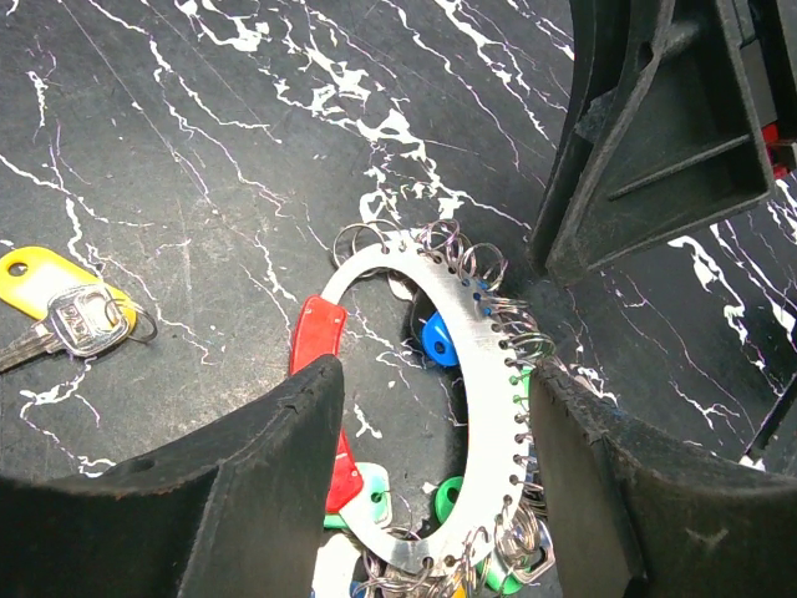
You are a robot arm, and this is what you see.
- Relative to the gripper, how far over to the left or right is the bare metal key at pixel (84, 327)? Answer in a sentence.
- The off-center distance of the bare metal key at pixel (84, 327) from the gripper centerline is 4.7 inches left.
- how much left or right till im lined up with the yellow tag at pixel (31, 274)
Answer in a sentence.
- Lining my fingers up with the yellow tag at pixel (31, 274) takes a sideways move of 5.5 inches left.
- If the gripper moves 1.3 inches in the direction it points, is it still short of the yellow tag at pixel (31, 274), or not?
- Yes.
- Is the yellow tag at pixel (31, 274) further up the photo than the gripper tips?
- Yes.
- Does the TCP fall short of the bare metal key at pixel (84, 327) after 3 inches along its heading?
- No.
